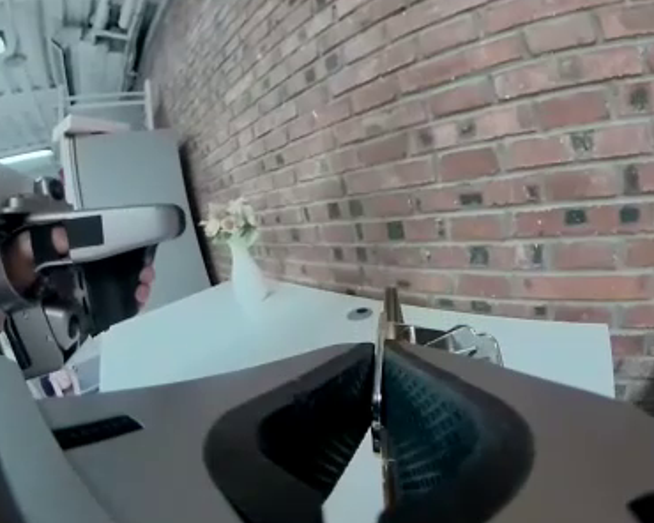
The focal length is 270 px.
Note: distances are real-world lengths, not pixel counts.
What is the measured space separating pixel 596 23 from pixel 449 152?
0.338m

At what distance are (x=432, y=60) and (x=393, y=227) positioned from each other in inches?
14.13

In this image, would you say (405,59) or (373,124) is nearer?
(405,59)

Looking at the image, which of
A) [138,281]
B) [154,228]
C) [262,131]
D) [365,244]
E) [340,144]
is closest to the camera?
[154,228]

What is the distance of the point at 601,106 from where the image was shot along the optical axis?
0.220 metres

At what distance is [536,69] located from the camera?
0.264m

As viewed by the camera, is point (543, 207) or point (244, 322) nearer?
point (543, 207)

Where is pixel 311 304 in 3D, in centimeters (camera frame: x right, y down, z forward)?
(-4.3, 12.1, 75.8)

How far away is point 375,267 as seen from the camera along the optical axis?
2.172 ft

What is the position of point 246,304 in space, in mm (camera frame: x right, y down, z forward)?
(-255, 140, 862)

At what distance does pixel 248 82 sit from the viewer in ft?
2.596

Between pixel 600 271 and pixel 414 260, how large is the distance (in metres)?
0.365

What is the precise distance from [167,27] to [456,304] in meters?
2.329

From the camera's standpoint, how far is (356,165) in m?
0.590

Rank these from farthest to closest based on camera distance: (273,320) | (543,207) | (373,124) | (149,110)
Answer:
(149,110) → (273,320) → (373,124) → (543,207)

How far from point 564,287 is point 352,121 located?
55.7 cm

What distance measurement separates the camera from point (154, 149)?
121.4 centimetres

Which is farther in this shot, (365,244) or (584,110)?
(365,244)

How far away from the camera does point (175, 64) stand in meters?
1.268

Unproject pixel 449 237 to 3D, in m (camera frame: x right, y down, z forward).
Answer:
(0.242, -0.042, 0.490)

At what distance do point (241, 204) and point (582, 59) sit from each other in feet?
2.799

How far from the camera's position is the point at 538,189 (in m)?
0.340

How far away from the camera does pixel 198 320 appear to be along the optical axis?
837 mm
